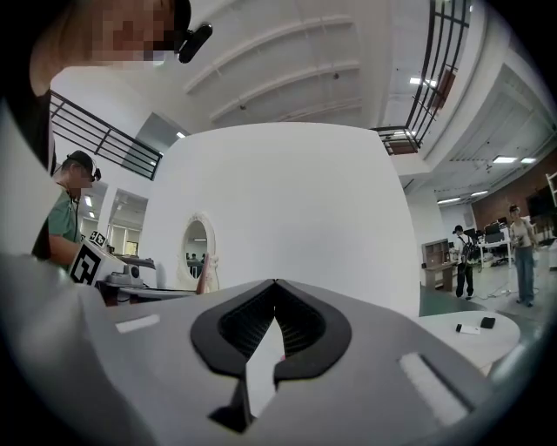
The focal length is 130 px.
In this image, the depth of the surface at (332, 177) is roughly 0.811 metres.
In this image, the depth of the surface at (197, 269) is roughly 1.089 metres.
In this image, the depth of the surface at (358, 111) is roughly 3.678 metres.
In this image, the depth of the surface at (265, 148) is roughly 1.097 metres.
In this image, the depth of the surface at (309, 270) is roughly 0.732 metres.
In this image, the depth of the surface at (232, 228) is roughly 1.017 metres.
